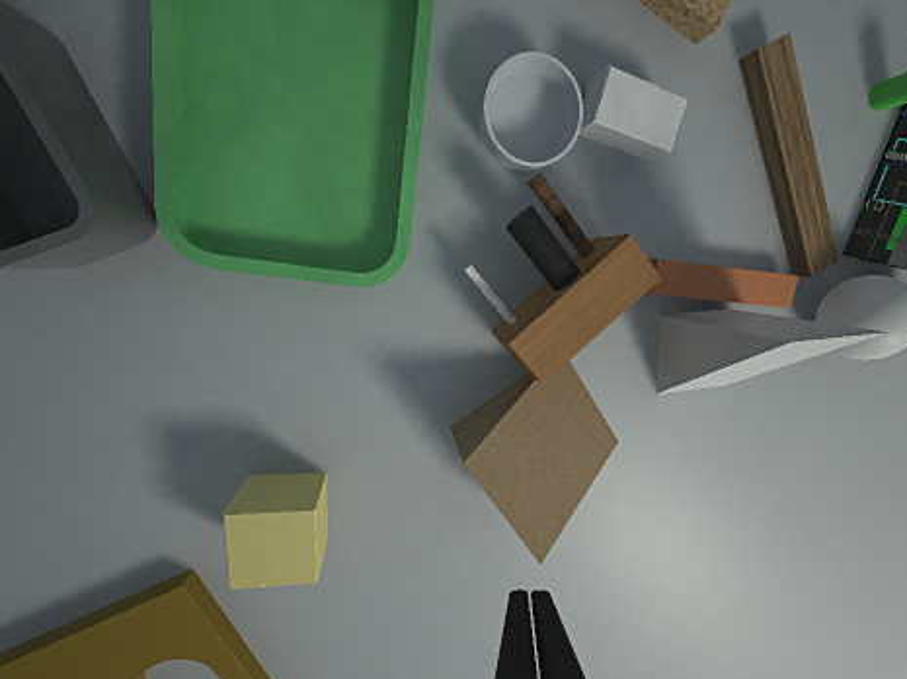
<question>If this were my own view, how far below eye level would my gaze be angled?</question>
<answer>Roughly 78°</answer>
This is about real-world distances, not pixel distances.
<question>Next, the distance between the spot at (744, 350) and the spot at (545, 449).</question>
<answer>Roughly 11 centimeters</answer>
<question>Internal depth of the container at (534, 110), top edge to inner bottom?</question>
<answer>Roughly 2 centimeters</answer>
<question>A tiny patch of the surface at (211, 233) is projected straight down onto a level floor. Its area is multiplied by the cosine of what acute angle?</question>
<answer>Roughly 1°</answer>
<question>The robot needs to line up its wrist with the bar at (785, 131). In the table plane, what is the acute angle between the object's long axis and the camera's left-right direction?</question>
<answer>Roughly 63°</answer>
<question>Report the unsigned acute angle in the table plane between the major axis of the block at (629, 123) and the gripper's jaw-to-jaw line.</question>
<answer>Roughly 16°</answer>
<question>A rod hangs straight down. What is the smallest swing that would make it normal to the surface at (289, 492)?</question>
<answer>Roughly 90°</answer>
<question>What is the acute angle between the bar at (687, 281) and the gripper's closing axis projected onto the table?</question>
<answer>Roughly 7°</answer>
